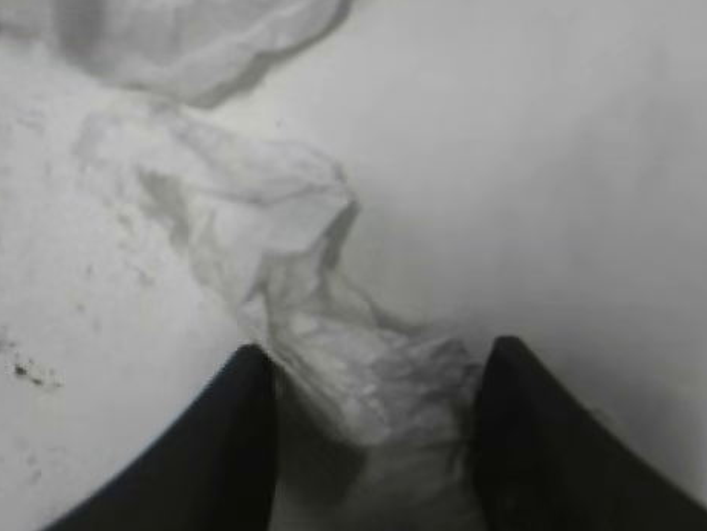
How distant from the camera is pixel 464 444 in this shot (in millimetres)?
122

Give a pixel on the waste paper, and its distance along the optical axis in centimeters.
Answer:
(354, 369), 11.7 centimeters

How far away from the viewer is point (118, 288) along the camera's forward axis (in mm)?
122

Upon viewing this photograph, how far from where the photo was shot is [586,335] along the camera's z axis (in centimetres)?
12.4

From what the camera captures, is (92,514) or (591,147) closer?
(92,514)

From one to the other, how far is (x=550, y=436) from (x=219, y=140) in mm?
68

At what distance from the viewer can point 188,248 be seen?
11.9cm

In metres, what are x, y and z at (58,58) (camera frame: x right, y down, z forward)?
(-0.045, -0.032, 0.119)

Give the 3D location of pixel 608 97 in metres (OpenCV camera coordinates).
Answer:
(0.042, -0.027, 0.121)

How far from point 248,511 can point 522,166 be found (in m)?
0.07

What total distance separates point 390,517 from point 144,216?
0.06m

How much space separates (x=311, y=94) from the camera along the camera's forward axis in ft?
0.40

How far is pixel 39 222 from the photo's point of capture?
0.395 feet

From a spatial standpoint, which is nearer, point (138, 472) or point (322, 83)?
point (138, 472)

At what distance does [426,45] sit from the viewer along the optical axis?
0.12 metres

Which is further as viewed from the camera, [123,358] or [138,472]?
[123,358]

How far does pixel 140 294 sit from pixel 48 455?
0.098 feet

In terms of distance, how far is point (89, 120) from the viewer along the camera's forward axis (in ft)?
0.39
